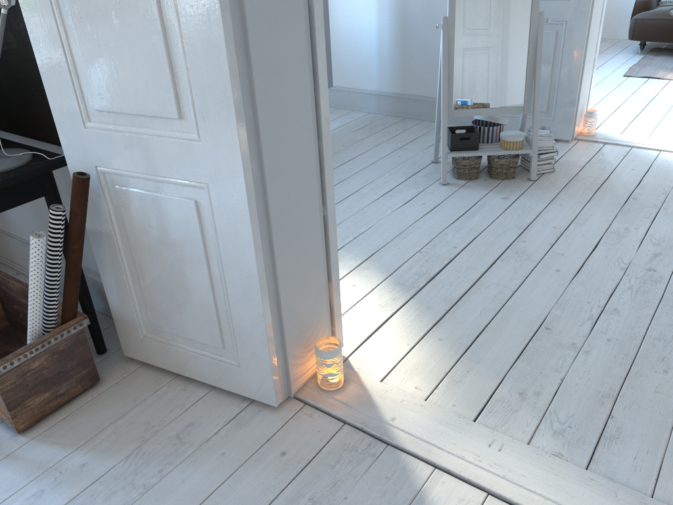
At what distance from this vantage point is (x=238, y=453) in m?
1.74

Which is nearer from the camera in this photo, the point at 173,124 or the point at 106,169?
the point at 173,124

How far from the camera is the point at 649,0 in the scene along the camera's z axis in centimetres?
611

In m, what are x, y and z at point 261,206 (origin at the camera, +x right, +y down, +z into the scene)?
(-0.20, -0.15, 1.58)

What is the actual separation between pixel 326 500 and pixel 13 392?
1.02m

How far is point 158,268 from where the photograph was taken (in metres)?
1.81

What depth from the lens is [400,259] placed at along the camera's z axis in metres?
2.69

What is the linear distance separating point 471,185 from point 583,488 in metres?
2.14

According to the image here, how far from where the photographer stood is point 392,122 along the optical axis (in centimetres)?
458

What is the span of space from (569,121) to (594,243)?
58.2 inches

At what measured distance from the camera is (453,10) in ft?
10.3

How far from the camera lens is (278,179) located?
5.22 ft

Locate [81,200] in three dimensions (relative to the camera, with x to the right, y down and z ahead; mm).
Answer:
(-751, -183, 1714)

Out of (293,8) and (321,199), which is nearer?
(293,8)

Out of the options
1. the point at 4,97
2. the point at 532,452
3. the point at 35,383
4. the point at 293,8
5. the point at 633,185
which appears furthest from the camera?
the point at 633,185

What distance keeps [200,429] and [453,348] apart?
919 mm

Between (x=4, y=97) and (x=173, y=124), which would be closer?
(x=173, y=124)

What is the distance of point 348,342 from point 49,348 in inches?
39.8

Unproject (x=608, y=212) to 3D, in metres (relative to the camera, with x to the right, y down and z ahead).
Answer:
(1.40, -0.26, 3.00)

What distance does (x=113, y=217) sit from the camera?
1.80m

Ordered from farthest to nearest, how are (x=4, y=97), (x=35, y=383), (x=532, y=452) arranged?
(x=4, y=97)
(x=35, y=383)
(x=532, y=452)

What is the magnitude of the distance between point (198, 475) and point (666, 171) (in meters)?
3.13

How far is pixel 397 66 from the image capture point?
15.0ft
